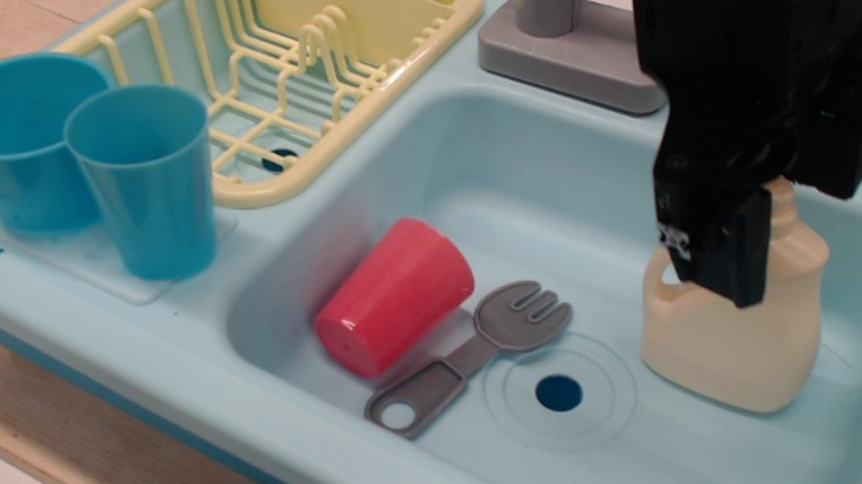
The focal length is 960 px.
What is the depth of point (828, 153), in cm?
30.3
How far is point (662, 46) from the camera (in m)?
0.262
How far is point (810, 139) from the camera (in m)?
0.304
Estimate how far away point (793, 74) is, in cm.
24.2
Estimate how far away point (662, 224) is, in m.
0.254
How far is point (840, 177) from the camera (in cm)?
30.6
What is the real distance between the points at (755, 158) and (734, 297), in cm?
4.1
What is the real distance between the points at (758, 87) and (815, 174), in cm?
7.8
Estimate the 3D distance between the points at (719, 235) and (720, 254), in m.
0.007
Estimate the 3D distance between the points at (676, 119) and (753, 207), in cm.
3.1
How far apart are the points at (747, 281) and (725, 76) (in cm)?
5.8
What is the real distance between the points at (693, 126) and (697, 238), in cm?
2.9
